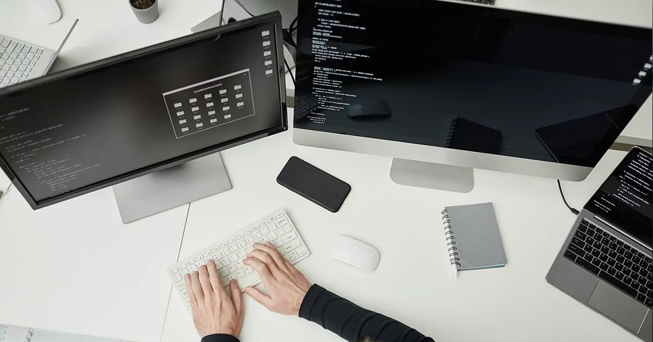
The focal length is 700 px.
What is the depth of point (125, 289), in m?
1.35
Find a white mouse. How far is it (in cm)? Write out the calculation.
Location: (353, 253)
Endpoints: (331, 243), (378, 263)
Size in pixels = √((378 - 331)² + (263 - 243)²) = 51 px
True size ≈ 10.2 cm
Depth = focal length × true size / size in pixels = 700 × 10.2 / 51 = 140.0 cm
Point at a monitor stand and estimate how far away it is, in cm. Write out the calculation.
Location: (170, 187)
Endpoints: (118, 205), (225, 170)
Size in pixels = √((225 - 118)² + (205 - 170)²) = 113 px
True size ≈ 23.2 cm
Depth = focal length × true size / size in pixels = 700 × 23.2 / 113 = 143.7 cm
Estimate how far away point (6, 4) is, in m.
1.61
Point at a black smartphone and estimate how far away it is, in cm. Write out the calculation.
Location: (313, 184)
Endpoints: (283, 169), (344, 199)
Size in pixels = √((344 - 283)² + (199 - 169)²) = 68 px
True size ≈ 14.3 cm
Depth = focal length × true size / size in pixels = 700 × 14.3 / 68 = 147.2 cm
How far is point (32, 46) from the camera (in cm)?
152.9
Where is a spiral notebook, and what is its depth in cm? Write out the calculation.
Location: (473, 237)
Endpoints: (457, 206), (488, 267)
Size in pixels = √((488 - 457)² + (267 - 206)²) = 68 px
True size ≈ 14.0 cm
Depth = focal length × true size / size in pixels = 700 × 14.0 / 68 = 144.1 cm
